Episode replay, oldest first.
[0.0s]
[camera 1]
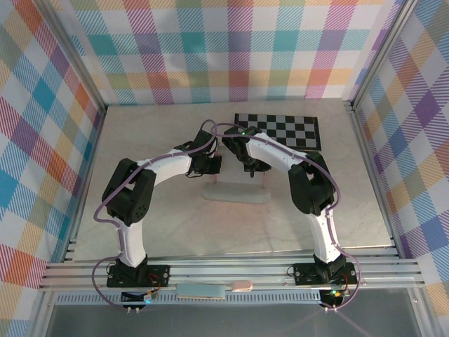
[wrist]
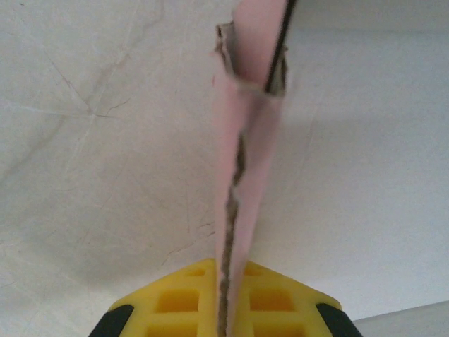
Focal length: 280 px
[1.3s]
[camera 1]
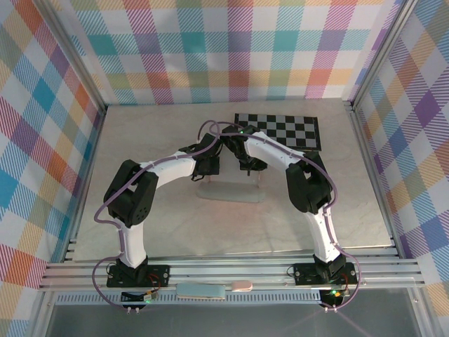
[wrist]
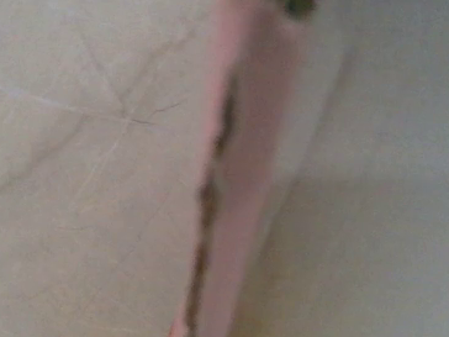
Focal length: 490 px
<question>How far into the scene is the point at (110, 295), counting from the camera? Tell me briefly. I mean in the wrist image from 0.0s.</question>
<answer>Close to 10.9 cm.</answer>
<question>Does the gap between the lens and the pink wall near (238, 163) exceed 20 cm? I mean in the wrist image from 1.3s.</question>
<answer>Nope.</answer>
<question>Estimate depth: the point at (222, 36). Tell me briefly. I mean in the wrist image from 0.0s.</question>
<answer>12.1 cm from the camera.</answer>
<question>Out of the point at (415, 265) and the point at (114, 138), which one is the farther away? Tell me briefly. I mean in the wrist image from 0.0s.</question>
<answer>the point at (415, 265)</answer>
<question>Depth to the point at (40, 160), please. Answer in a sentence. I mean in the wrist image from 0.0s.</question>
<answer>It's 10.3 cm away.</answer>
